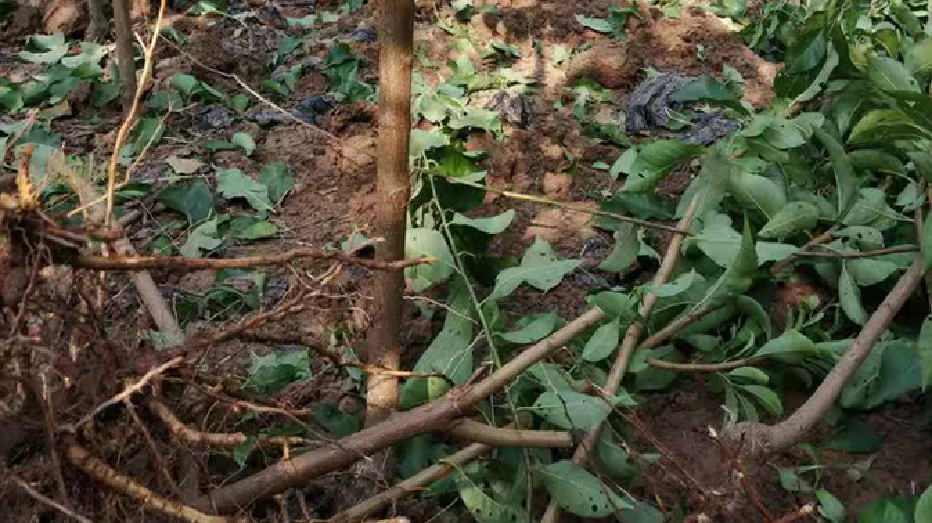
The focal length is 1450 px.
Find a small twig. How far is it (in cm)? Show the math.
Position in the image: (231, 262)
Edge pixels: (57, 256), (436, 259)
Size in pixels = sqrt((436 - 57)^2 + (259 - 256)^2) = 379 px
Real size ≈ 46.0 cm
Distance from the camera = focal length * real size / size in pixels = 1450 * 46.0 / 379 = 176.0 cm
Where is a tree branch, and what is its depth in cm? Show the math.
Position in the image: (393, 425)
Edge pixels: (208, 508), (604, 317)
Size in pixels = sqrt((604 - 208)^2 + (508 - 317)^2) = 440 px
Real size ≈ 56.6 cm
Distance from the camera = focal length * real size / size in pixels = 1450 * 56.6 / 440 = 186.5 cm
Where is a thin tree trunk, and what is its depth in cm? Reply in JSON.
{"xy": [391, 188], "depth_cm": 195.7}
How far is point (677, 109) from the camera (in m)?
2.922
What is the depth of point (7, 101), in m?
3.011
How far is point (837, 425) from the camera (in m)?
2.084
